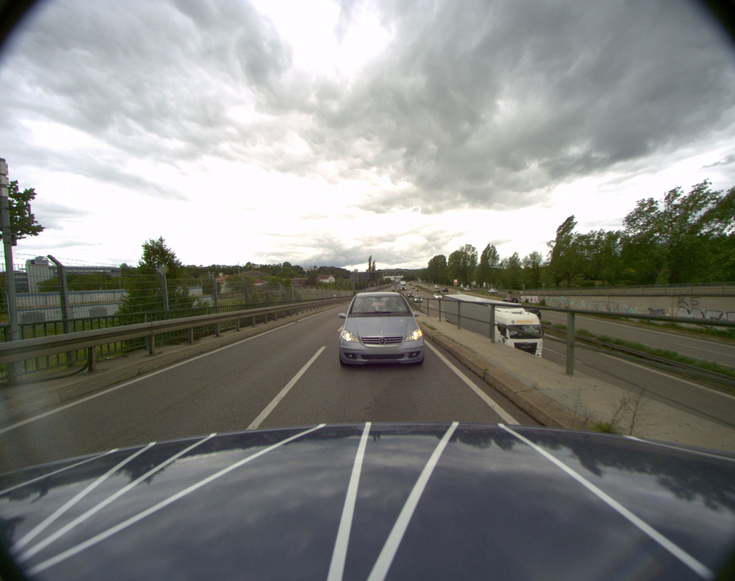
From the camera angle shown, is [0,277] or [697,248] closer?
[0,277]

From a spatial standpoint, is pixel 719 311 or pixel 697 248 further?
pixel 697 248

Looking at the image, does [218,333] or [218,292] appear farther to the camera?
[218,292]

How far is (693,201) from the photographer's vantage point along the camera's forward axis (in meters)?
38.9

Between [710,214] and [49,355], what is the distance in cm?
6323

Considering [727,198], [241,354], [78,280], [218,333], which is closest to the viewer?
[78,280]

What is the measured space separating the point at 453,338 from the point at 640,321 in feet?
134

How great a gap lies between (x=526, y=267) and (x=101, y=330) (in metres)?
92.0

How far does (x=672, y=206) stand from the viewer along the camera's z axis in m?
45.6

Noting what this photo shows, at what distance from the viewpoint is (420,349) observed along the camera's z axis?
16.6 feet

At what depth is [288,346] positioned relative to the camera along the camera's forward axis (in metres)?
8.43

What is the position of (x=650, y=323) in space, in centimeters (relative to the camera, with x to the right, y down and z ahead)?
(3479, 376, 3191)

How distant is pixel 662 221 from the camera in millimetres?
41064

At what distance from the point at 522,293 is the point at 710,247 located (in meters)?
35.5

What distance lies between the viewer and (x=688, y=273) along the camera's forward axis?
4220cm

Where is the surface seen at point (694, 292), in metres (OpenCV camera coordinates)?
(41.51, -0.15, 32.89)

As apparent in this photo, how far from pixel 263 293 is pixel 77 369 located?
31.8 ft

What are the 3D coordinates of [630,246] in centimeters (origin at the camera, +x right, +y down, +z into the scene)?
(4646, -820, 4582)

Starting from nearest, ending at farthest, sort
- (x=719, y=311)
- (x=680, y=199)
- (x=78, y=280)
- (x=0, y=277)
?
(x=0, y=277) < (x=78, y=280) < (x=719, y=311) < (x=680, y=199)

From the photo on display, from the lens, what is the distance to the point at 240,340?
910cm

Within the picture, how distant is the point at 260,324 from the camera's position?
13116 millimetres

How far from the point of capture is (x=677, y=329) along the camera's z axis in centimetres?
2879

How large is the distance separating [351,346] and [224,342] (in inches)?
217
